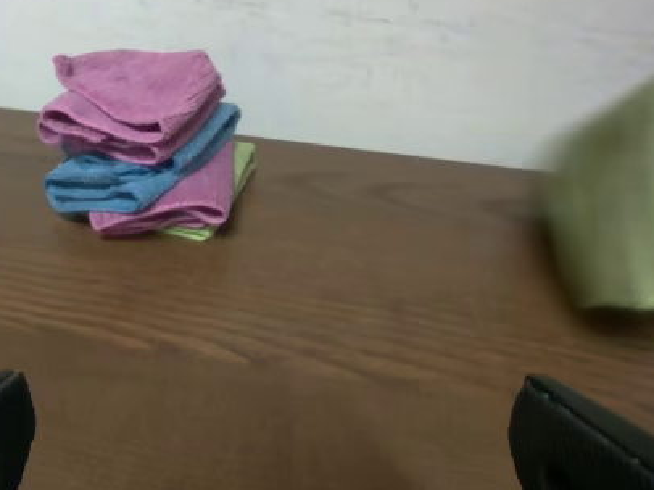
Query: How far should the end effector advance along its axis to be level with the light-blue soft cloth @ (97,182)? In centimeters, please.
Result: Approx. 30.4 centimetres.
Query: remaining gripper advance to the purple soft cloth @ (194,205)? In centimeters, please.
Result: Close to 29.9 centimetres.
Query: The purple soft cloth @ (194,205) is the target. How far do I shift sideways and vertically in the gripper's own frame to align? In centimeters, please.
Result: The sideways and vertical offset from the gripper's axis to the purple soft cloth @ (194,205) is 5.7 centimetres left and 10.1 centimetres down.
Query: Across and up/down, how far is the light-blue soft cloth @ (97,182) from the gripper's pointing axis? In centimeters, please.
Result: Move the gripper 13.2 centimetres left and 8.4 centimetres down.
